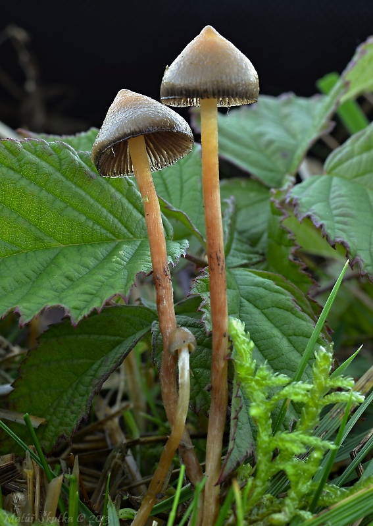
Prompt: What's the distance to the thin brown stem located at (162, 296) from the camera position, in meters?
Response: 0.127m, roughly.

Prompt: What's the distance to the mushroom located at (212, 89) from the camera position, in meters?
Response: 0.116m, roughly.

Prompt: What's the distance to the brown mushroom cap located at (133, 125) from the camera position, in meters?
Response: 0.119m, roughly.

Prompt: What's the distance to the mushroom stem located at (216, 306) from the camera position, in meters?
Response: 0.123m, roughly.

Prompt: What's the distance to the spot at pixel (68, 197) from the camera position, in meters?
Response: 0.141m, roughly.

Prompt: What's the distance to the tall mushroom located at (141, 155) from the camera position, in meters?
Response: 0.128m, roughly.

